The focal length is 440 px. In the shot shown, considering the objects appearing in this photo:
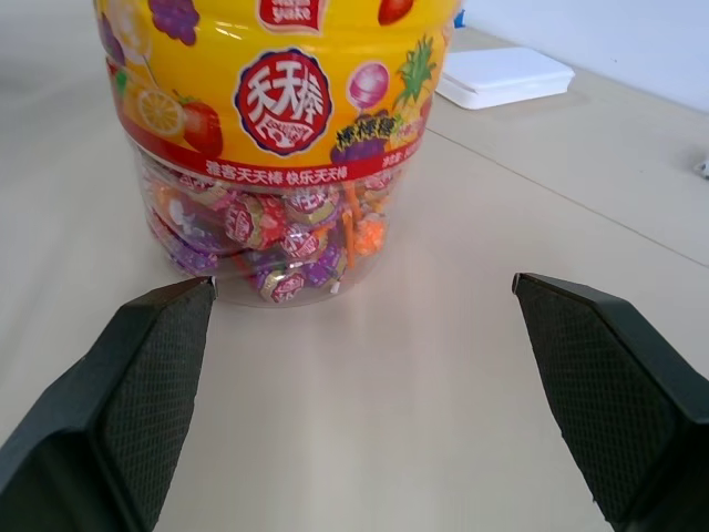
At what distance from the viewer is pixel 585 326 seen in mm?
75

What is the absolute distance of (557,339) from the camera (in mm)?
84

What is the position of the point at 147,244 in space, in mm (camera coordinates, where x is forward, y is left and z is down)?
(207, 96, -10)

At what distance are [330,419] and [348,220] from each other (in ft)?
0.249

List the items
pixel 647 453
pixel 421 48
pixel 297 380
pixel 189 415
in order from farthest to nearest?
pixel 297 380 → pixel 421 48 → pixel 189 415 → pixel 647 453

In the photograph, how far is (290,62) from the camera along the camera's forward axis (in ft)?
0.366

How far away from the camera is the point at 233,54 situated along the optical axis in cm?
11.0

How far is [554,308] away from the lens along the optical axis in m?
0.085

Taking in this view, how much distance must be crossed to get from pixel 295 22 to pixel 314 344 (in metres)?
0.122

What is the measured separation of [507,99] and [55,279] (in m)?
0.393

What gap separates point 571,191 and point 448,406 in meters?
0.211

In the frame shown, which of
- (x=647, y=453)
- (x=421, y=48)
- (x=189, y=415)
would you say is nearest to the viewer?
(x=647, y=453)

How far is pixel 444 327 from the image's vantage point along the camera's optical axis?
19.8 cm

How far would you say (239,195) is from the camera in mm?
150

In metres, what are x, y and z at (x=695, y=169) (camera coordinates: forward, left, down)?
(0.366, -0.294, -0.082)

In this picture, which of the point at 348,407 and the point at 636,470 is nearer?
the point at 636,470

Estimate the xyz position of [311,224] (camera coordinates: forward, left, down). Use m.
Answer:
(0.164, 0.014, -0.015)

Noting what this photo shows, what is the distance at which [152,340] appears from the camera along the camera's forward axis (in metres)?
0.068

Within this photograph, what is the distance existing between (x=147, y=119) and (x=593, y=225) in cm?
26.6

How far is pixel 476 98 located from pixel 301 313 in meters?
0.286

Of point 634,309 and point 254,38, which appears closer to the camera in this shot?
point 634,309

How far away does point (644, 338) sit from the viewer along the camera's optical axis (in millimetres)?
67

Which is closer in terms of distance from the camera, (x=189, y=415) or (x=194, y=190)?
(x=189, y=415)
